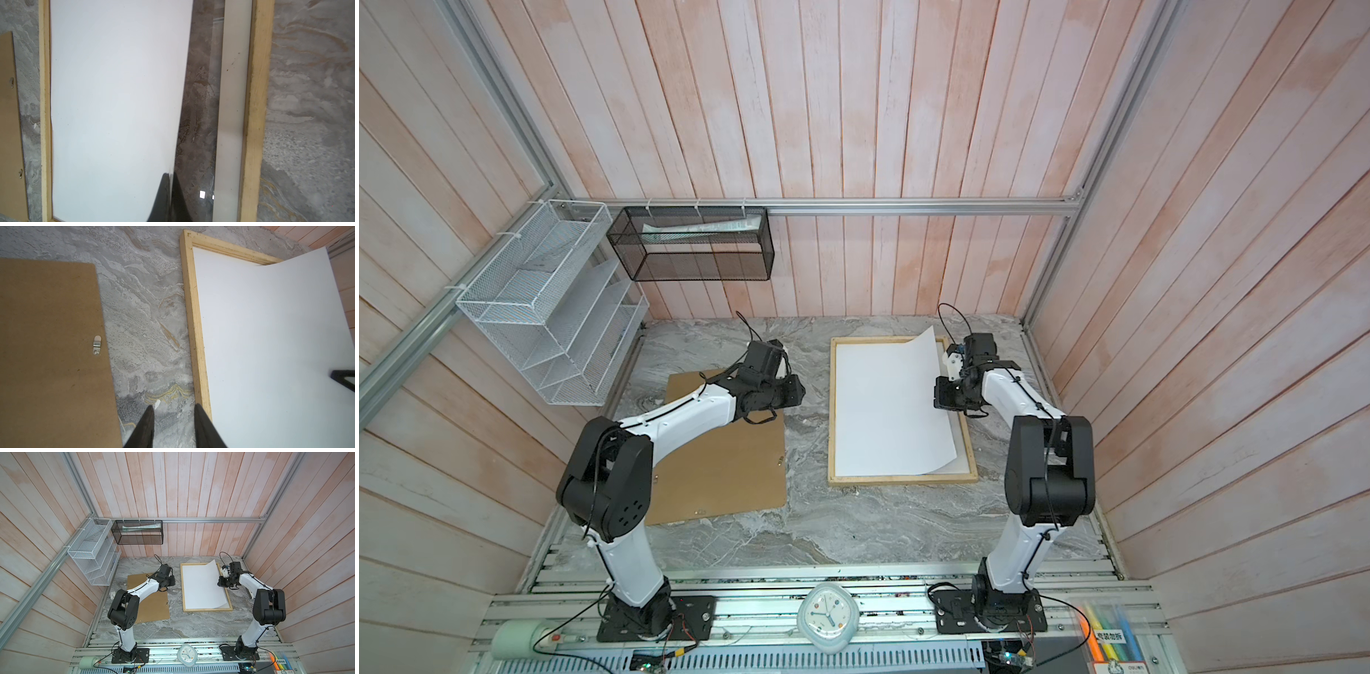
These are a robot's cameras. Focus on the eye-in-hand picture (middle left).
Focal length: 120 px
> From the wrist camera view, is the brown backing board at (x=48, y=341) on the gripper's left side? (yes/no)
yes
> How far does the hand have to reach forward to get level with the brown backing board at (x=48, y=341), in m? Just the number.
0.069
